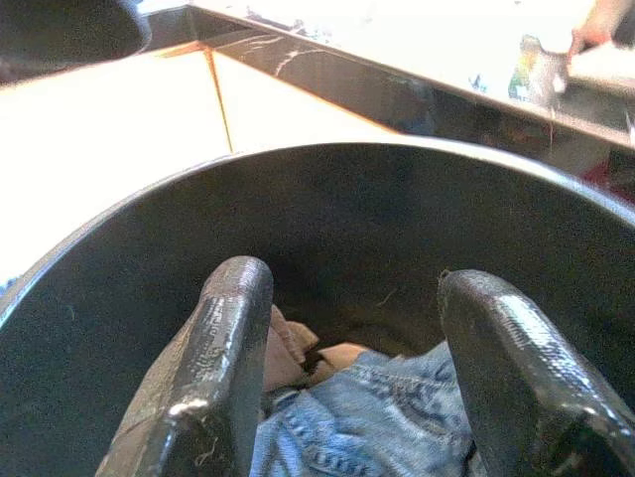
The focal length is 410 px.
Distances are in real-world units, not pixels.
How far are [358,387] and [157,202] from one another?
6.66 inches

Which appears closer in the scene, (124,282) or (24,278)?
(24,278)

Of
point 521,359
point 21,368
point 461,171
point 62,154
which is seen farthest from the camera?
point 62,154

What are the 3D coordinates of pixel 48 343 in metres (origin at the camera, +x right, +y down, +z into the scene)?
(-0.125, 0.048, 0.185)

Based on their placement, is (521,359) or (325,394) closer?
(521,359)

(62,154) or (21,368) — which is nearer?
(21,368)

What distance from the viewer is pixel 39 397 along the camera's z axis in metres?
0.177

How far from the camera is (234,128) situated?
114.0cm

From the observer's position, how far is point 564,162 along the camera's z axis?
0.422 meters

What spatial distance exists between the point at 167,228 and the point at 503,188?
0.193 meters

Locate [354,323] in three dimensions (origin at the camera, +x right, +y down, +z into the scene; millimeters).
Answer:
(29, 74, 355)

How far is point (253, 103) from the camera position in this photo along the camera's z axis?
0.983 m

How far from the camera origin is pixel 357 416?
25.2 centimetres

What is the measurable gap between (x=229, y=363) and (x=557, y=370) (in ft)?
0.160

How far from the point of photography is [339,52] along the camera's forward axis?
0.653 m

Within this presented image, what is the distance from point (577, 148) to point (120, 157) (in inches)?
38.86

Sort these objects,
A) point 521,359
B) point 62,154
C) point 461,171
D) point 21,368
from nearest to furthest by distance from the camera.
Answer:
point 521,359, point 21,368, point 461,171, point 62,154

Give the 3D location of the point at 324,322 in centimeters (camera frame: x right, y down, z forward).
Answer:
(0.3, 7.2, 34.9)

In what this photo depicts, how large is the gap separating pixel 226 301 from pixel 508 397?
1.97 inches

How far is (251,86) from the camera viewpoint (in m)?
0.955

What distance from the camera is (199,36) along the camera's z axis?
1027mm

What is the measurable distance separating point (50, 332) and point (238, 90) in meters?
0.929

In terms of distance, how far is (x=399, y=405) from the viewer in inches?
9.81
